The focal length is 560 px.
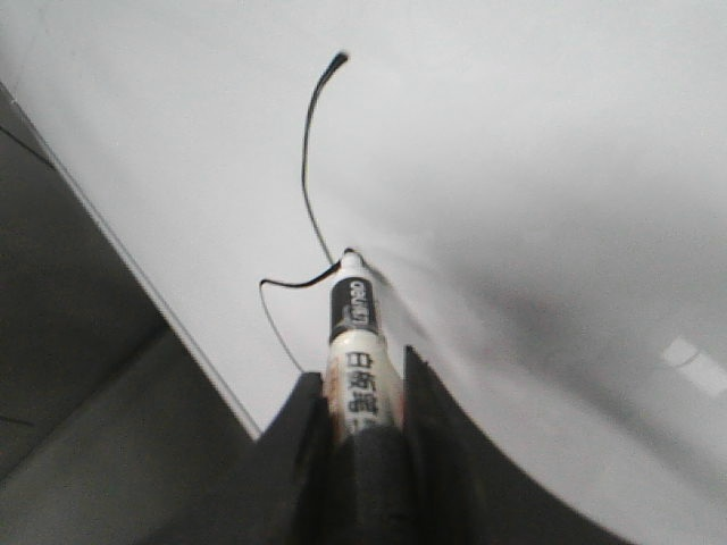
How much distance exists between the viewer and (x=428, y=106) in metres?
0.145

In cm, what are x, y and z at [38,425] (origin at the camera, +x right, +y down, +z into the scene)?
(-65.0, 33.5, 114.0)

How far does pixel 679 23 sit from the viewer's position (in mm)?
95

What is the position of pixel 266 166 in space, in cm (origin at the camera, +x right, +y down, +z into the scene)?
(-3.7, -3.7, 22.3)

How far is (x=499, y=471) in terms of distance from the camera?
0.076m

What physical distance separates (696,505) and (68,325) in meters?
1.114

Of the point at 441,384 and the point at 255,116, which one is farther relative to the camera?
the point at 255,116

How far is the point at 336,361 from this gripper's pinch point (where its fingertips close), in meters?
0.015

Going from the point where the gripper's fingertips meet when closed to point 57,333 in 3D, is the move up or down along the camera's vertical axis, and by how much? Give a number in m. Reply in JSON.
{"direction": "down", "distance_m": 0.104}

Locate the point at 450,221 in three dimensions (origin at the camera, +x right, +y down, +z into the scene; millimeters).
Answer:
(25, -10, 156)

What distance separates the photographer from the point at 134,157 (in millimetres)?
346

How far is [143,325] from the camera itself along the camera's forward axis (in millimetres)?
1199

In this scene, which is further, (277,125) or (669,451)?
(277,125)

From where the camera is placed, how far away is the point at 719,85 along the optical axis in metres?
0.094

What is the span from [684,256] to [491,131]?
1.95 inches

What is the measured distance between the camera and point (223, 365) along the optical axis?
0.371 meters

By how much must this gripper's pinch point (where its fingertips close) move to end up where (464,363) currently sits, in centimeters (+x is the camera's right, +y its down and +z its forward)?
(3.0, 0.1, 5.9)

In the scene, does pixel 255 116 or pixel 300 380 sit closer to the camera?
pixel 300 380

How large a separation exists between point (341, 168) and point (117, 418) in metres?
1.168

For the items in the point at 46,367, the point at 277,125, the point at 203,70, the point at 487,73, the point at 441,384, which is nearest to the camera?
the point at 441,384

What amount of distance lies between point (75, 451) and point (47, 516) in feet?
0.422

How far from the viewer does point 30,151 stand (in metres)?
0.818

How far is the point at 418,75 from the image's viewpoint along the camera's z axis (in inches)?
5.65

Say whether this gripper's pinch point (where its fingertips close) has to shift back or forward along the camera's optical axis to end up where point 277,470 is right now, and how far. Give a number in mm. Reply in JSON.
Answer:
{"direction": "back", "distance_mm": 39}

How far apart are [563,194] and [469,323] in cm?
5.4

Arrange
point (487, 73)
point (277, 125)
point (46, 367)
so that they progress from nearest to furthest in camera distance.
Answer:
point (487, 73), point (277, 125), point (46, 367)
